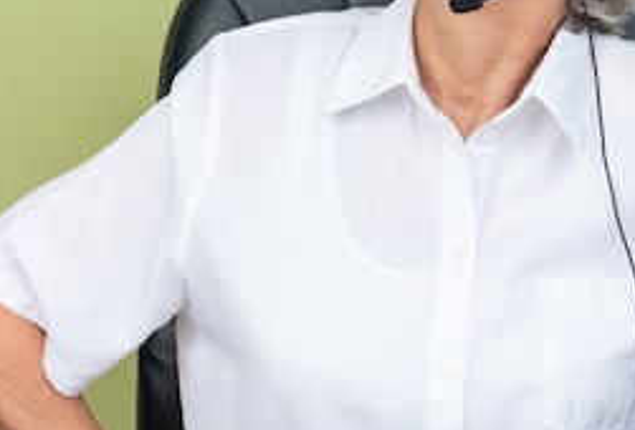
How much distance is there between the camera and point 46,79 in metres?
2.50

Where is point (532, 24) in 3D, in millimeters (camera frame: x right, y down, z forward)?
(207, -184, 2026)

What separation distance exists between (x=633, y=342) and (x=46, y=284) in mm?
538

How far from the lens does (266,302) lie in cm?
193

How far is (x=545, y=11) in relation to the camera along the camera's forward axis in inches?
80.3

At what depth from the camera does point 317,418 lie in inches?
75.7

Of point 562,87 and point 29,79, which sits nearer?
point 562,87

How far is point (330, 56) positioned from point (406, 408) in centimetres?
35

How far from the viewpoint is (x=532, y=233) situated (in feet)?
6.29

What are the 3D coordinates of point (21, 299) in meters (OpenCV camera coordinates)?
(-0.27, 0.08, 1.97)

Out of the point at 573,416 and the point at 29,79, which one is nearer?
the point at 573,416

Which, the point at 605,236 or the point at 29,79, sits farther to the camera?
the point at 29,79

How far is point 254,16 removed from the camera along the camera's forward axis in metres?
2.12

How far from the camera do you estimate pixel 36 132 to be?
251 centimetres

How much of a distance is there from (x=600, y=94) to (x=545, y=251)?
180 millimetres

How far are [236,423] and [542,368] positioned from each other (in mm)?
299

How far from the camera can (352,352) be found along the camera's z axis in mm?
1902

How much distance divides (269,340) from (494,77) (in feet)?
1.09

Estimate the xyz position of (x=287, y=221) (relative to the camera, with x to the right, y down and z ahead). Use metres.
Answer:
(-0.03, 0.01, 1.95)

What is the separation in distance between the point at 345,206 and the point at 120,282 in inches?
8.6

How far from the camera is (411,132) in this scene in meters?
1.97
